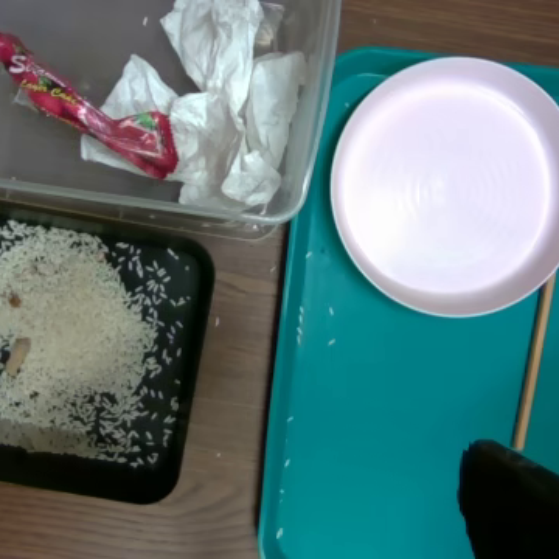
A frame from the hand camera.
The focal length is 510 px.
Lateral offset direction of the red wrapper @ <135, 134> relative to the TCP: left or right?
Left.
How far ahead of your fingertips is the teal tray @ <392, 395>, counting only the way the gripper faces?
23.7 centimetres.
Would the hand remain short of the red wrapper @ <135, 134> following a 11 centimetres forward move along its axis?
Yes.
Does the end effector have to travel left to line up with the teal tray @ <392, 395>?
No.
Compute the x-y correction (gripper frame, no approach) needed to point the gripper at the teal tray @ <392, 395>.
Right: 13.0 centimetres and down: 17.6 centimetres.
